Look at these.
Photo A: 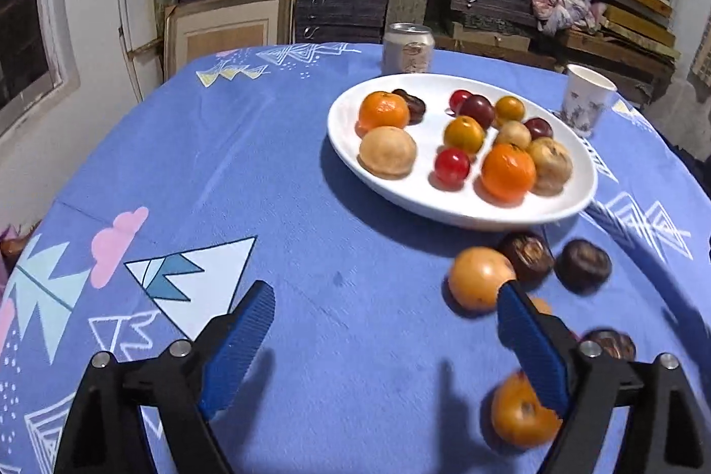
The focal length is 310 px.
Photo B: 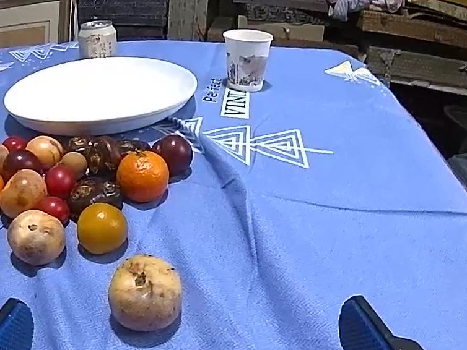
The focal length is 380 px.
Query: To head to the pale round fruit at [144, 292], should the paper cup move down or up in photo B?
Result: Down.
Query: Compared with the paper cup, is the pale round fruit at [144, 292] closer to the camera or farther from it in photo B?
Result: Closer.
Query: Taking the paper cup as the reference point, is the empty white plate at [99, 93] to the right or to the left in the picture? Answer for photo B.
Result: Left.
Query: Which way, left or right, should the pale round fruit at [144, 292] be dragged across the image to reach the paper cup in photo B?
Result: Right.
